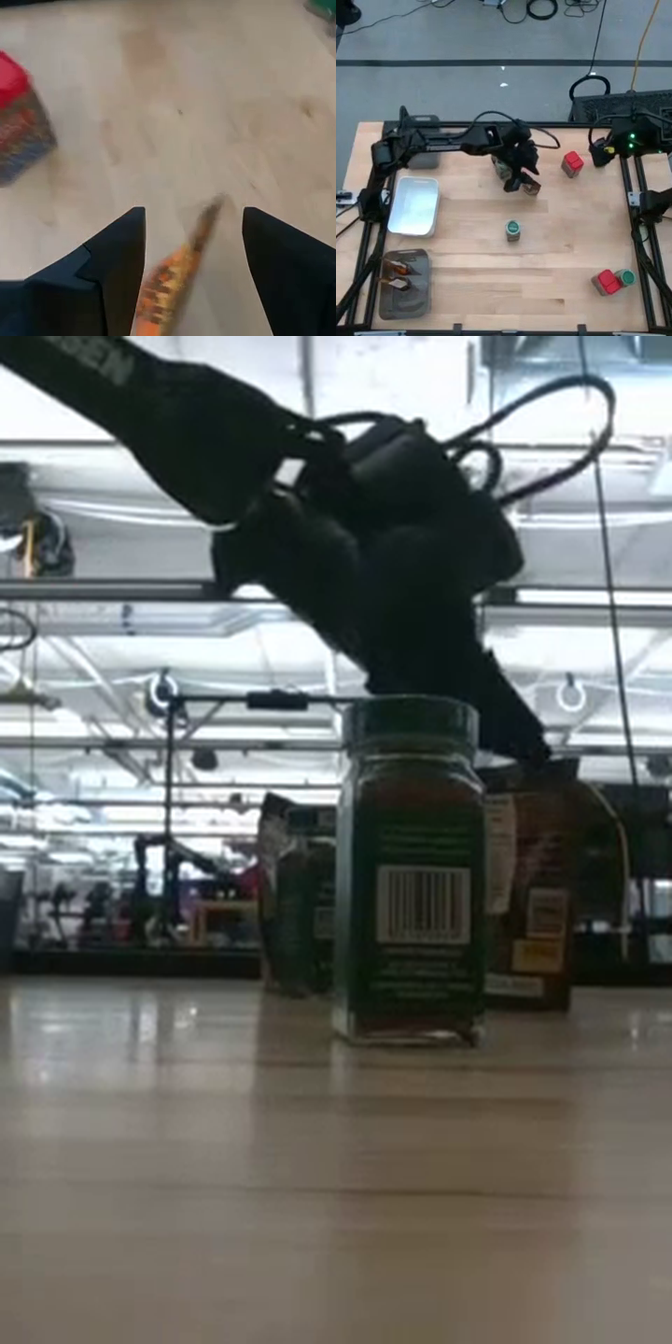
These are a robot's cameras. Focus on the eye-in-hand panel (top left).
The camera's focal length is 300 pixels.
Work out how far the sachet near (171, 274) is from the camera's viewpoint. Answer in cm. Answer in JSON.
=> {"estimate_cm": 22.0}
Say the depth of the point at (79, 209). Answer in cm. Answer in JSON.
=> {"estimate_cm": 23.8}
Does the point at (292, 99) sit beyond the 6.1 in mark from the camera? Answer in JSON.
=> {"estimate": true}
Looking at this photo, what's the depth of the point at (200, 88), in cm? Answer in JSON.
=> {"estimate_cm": 31.0}
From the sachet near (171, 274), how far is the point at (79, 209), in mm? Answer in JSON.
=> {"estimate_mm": 88}
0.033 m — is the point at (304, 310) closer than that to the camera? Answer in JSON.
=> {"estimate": false}
